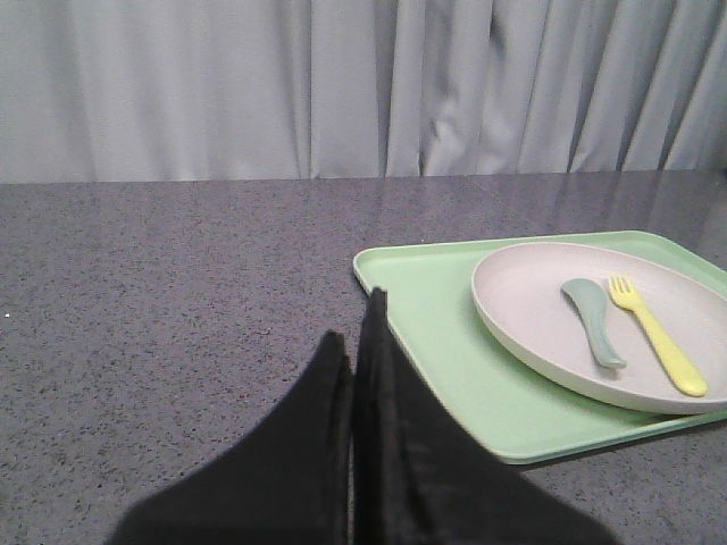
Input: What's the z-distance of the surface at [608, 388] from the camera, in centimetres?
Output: About 35.2 centimetres from the camera.
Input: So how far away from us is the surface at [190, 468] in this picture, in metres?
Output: Somewhere near 0.307 metres.
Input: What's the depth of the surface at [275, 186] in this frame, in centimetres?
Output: The surface at [275, 186] sits about 70.4 centimetres away.
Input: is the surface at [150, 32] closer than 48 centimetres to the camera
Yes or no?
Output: no
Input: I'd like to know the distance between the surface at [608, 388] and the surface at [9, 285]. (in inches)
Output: Somewhere around 17.9 inches.
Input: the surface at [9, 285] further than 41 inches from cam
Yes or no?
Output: no
